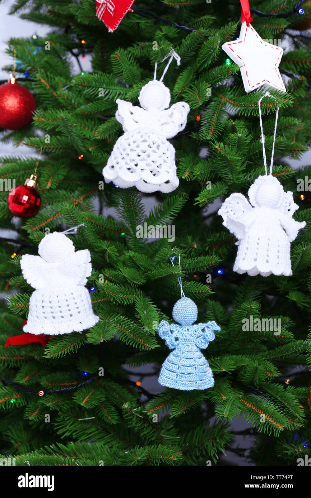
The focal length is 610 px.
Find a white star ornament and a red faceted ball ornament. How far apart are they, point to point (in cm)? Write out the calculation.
White star ornament: pixel (255, 60), depth ≈ 72.9 cm
Red faceted ball ornament: pixel (25, 199), depth ≈ 77.7 cm
Difference across the image ≈ 32.9 cm
Depth difference = 77.7 - 72.9 = 4.8 cm
Distance = sqrt(difference across the image^2 + depth difference^2) = sqrt(32.9^2 + 4.8^2) = 33.2 cm
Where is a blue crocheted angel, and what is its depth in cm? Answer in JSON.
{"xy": [186, 349], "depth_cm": 67.4}
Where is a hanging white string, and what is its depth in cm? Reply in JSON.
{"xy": [262, 134], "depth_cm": 70.7}
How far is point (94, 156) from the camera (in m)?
0.76
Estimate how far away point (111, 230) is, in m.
0.75
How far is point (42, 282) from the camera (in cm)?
69.0
